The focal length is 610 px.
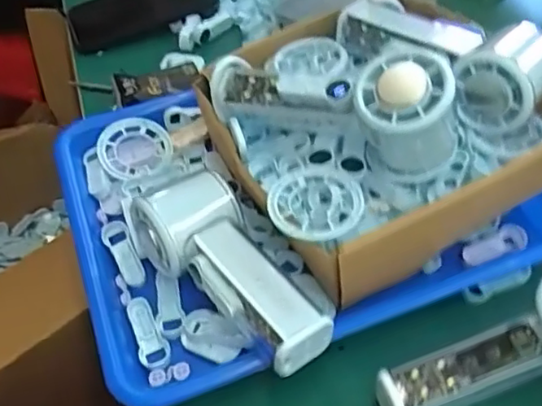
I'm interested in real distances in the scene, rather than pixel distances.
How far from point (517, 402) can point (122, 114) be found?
1.180 feet

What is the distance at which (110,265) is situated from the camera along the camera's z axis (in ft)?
1.405

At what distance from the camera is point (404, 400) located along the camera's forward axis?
1.108 ft

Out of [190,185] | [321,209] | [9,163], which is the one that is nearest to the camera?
[321,209]

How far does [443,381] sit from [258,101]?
8.18 inches

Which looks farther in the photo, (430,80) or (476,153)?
(476,153)

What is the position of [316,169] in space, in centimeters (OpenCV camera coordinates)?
(2.9, -2.2, 39.2)

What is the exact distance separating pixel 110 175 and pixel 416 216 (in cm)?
24.6

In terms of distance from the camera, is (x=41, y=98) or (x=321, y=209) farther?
(x=41, y=98)

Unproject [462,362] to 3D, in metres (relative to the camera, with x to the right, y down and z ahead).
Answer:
(0.109, 0.091, 0.345)

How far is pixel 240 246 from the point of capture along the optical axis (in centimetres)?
38.9

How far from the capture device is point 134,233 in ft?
1.441

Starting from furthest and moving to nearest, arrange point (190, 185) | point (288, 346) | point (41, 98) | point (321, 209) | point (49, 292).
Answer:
point (41, 98), point (49, 292), point (190, 185), point (321, 209), point (288, 346)

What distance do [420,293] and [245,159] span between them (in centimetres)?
14.5

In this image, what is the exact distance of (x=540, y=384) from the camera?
0.362m

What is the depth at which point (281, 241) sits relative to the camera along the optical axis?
17.07 inches

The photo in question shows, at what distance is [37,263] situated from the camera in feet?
2.383

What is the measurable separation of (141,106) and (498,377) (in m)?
0.340

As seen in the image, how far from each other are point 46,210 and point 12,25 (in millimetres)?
279

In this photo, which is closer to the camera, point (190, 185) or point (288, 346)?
point (288, 346)

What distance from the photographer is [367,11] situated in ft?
1.494

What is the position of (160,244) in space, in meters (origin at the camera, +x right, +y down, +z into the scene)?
(-0.071, 0.027, 0.394)

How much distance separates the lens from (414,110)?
1.122ft
